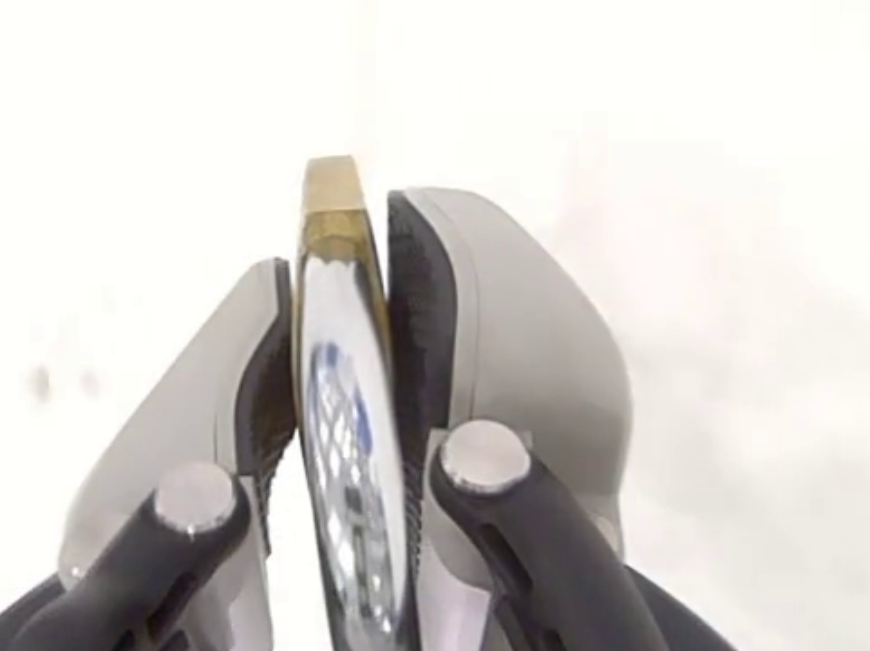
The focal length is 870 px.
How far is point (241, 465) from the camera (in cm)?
9.0
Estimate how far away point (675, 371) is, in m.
0.140
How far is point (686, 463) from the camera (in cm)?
14.1
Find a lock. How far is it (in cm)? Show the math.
Position in the image: (346, 443)
Edges: (300, 443), (397, 431)
Apparent span = √((397 - 300)² + (443 - 431)²) = 98 px
Real span ≈ 1.1 cm
Distance = focal length · real span / apparent span = 870 · 1.1 / 98 = 9.8 cm
